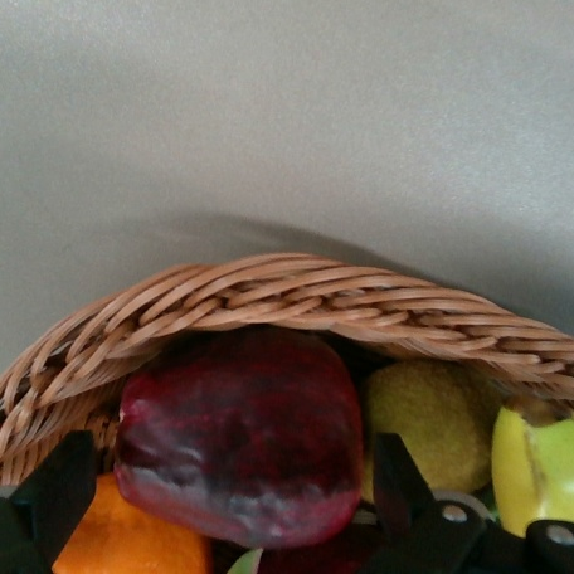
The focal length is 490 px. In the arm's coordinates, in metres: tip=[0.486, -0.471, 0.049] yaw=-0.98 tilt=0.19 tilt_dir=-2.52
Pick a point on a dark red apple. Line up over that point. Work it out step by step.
Dark red apple: at (236, 428)
Where the gripper would land: (233, 461)
Offset right in the picture ≈ 0.003 m
Offset up in the picture ≈ 0.028 m
Picture right, in the arm's axes = (cos(yaw), sin(yaw)) = (cos(-0.98), sin(-0.98)) = (0.557, -0.830)
Picture up, in the arm's axes = (-sin(yaw), cos(yaw)) = (0.830, 0.557)
Move = offset right · picture right + offset up · picture up = 0.003 · (0.557, -0.830) + 0.028 · (0.830, 0.557) = (0.025, 0.013) m
Goal = tip + move = (0.486, -0.471) + (0.025, 0.013) = (0.511, -0.458) m
Length of the move = √(0.025² + 0.013²) = 0.028 m
Already lined up (within 0.02 m)? 0.028 ≥ 0.02, so no
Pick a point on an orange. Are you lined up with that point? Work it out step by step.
Orange: at (130, 536)
Where the gripper would land: (233, 461)
Offset right in the picture ≈ -0.033 m
Offset up in the picture ≈ -0.017 m
Picture right, in the arm's axes = (cos(yaw), sin(yaw)) = (cos(-0.98), sin(-0.98)) = (0.557, -0.830)
Picture up, in the arm's axes = (-sin(yaw), cos(yaw)) = (0.830, 0.557)
Move = offset right · picture right + offset up · picture up = -0.033 · (0.557, -0.830) + (-0.017) · (0.830, 0.557) = (-0.032, 0.018) m
Goal = tip + move = (0.486, -0.471) + (-0.032, 0.018) = (0.454, -0.453) m
Length of the move = √((-0.032)² + 0.018²) = 0.037 m
Lined up (within 0.02 m)? 0.037 ≥ 0.02, so no
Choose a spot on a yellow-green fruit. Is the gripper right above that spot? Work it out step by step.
Yellow-green fruit: at (437, 412)
Where the gripper would land: (233, 461)
Offset right in the picture ≈ 0.065 m
Offset up in the picture ≈ 0.020 m
Picture right, in the arm's axes = (cos(yaw), sin(yaw)) = (cos(-0.98), sin(-0.98)) = (0.557, -0.830)
Picture up, in the arm's axes = (-sin(yaw), cos(yaw)) = (0.830, 0.557)
Move = offset right · picture right + offset up · picture up = 0.065 · (0.557, -0.830) + 0.020 · (0.830, 0.557) = (0.053, -0.043) m
Goal = tip + move = (0.486, -0.471) + (0.053, -0.043) = (0.539, -0.514) m
Length of the move = √(0.053² + (-0.043)²) = 0.068 m
Lined up (within 0.02 m)? 0.068 ≥ 0.02, so no
